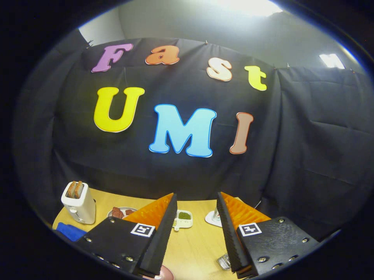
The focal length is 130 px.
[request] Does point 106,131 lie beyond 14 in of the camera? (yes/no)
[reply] yes
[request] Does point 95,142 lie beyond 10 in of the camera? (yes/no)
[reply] yes
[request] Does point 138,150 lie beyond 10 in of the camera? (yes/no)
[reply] yes
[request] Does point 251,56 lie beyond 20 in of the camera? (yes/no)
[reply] yes
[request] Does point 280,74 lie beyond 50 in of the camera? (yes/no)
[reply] no
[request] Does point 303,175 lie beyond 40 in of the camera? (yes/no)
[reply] no
